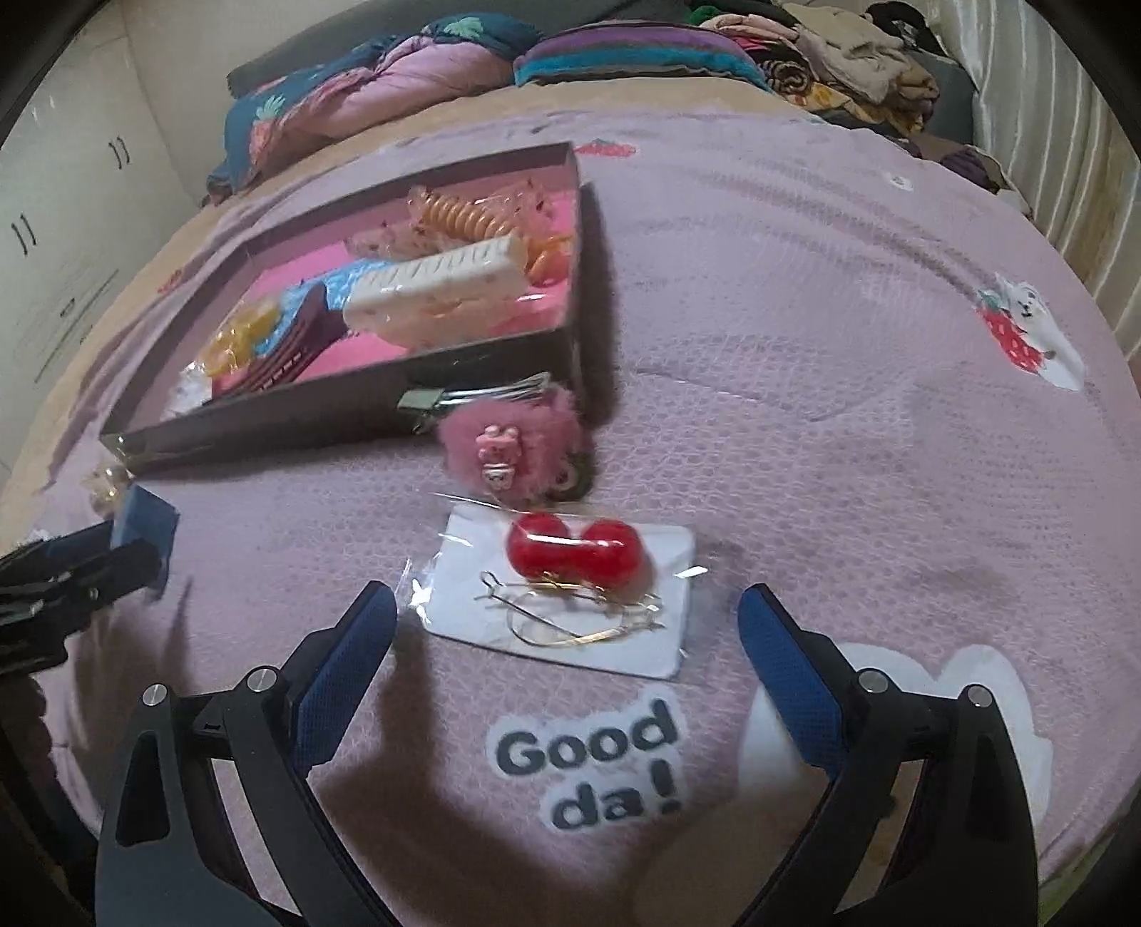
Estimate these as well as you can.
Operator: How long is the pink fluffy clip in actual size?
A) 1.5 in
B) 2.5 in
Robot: A) 1.5 in
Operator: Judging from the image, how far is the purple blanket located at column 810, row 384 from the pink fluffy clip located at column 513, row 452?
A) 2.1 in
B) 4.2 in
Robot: B) 4.2 in
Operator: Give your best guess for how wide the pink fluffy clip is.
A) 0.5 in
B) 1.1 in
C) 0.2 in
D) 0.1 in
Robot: B) 1.1 in
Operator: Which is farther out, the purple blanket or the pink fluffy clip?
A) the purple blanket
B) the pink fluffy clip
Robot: A) the purple blanket
